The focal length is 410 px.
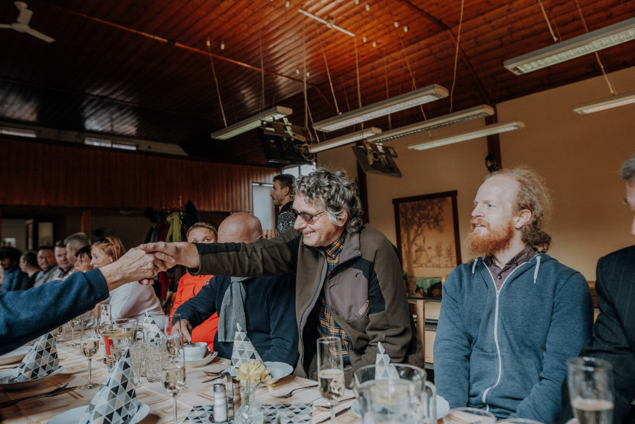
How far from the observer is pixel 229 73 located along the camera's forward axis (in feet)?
24.2

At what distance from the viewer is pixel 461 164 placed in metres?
8.65

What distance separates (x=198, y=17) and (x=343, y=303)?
5151 millimetres

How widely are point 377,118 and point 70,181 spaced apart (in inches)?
266

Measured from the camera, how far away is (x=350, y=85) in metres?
8.08

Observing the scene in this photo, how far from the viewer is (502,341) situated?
5.32ft

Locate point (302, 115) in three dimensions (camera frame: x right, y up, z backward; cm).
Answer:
(-36, 226, -965)

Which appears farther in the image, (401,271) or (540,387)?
(401,271)

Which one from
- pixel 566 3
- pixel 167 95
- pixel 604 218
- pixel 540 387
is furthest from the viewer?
pixel 167 95

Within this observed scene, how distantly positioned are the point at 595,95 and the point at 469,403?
7302mm

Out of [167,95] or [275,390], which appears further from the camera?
[167,95]

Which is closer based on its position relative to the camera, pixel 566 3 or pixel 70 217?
pixel 566 3

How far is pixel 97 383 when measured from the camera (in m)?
1.66

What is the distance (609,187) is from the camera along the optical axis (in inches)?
272

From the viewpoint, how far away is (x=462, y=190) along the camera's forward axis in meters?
8.62

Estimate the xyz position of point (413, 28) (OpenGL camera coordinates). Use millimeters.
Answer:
(1476, 2825, -6316)

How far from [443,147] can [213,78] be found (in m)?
4.98

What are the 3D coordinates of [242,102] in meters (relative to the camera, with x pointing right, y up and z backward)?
(-1.57, 2.31, -8.64)

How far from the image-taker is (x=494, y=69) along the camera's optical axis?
287 inches

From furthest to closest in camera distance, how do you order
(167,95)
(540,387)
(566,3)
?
(167,95) → (566,3) → (540,387)

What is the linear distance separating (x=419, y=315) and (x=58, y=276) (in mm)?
5028

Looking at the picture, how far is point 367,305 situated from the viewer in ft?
6.30

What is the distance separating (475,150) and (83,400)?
8334 millimetres
